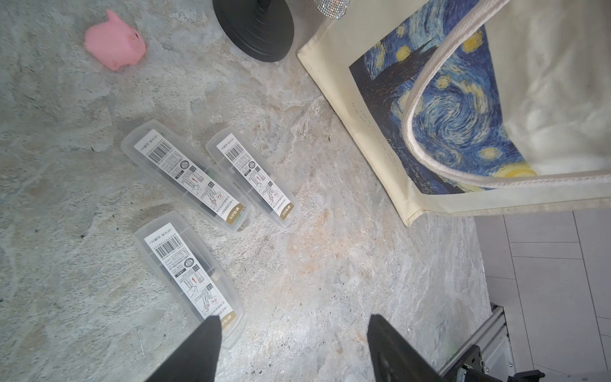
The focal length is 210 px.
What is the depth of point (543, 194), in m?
0.25
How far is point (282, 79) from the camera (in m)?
0.30
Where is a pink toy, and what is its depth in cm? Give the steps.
Position in the image: (115, 44)
Edge pixels: (100, 60), (129, 26)
Apparent size = sqrt((129 - 100)^2 + (60 - 26)^2) = 45 px
Physical size ≈ 3.8 cm
Depth = focal length * physical size / apparent size = 210 * 3.8 / 45 = 17.7 cm
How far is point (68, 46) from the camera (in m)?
0.19
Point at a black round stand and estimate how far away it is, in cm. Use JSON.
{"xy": [255, 23], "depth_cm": 27.4}
